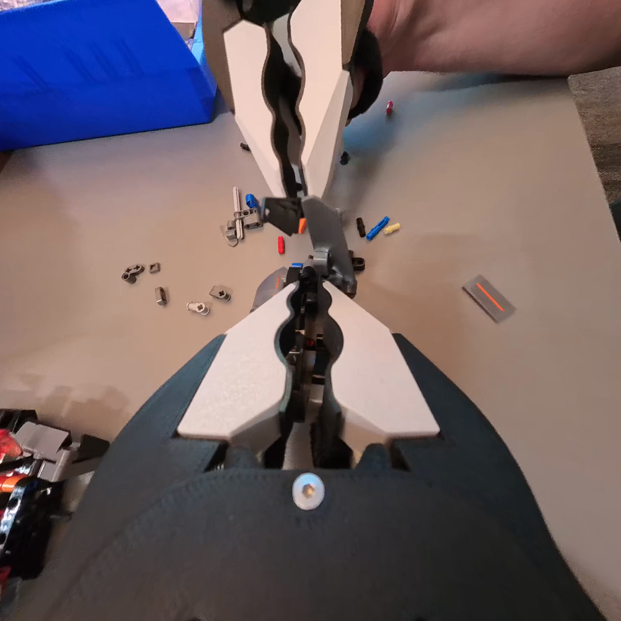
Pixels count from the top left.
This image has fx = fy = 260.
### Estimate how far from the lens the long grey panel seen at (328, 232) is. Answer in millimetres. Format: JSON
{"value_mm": 133}

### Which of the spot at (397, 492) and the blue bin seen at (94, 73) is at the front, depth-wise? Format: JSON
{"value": "spot at (397, 492)"}

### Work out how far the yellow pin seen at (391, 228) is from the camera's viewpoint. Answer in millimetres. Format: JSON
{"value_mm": 203}

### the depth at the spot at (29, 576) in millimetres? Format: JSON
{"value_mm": 149}

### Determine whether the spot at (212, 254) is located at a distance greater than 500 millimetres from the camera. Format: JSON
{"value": false}

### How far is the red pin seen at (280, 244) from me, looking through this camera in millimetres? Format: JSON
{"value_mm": 211}

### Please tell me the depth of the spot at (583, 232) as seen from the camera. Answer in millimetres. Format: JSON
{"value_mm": 190}

